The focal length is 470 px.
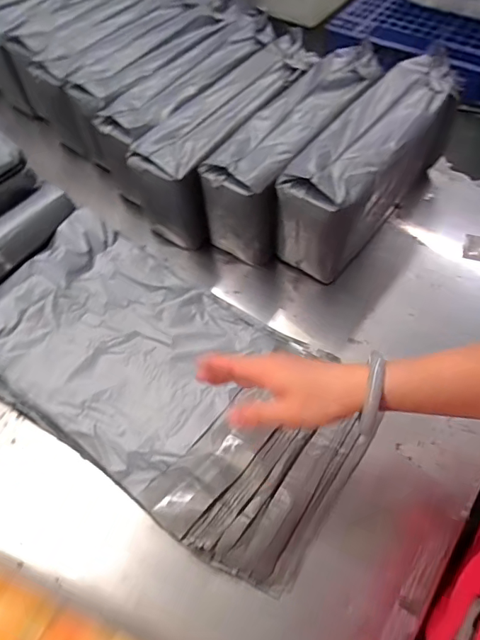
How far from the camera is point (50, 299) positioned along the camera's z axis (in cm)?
59.8

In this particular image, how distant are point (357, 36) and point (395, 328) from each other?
7.295 feet

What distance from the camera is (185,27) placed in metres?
0.726

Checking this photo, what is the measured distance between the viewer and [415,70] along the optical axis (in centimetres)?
63.8

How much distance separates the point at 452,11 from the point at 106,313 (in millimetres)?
2601

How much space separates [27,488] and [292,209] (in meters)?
0.429

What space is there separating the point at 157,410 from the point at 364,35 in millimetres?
2421

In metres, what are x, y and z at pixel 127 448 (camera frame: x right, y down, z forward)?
(-0.117, 0.133, 0.489)

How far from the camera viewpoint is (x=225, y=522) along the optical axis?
17.41 inches

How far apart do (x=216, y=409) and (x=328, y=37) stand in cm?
225.3

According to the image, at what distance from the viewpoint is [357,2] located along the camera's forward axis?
2.347 metres

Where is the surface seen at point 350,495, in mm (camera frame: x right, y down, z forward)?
(120, 190, 509)

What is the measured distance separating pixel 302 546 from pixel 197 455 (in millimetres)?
134

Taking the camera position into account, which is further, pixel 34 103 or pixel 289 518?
pixel 34 103

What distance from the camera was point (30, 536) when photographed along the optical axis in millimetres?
474

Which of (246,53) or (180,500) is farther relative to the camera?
(246,53)

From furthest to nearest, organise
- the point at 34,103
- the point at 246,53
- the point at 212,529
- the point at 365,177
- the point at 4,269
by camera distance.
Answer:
the point at 34,103, the point at 246,53, the point at 4,269, the point at 365,177, the point at 212,529

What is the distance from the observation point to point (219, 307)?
0.578 metres

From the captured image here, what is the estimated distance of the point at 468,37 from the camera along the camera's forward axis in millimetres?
2307

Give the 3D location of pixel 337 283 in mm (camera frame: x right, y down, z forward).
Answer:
(133, -50, 643)

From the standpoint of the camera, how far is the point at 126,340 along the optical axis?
56.5 cm

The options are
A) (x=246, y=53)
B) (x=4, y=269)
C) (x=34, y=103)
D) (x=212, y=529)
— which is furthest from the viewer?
(x=34, y=103)

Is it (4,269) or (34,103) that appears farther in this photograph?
(34,103)
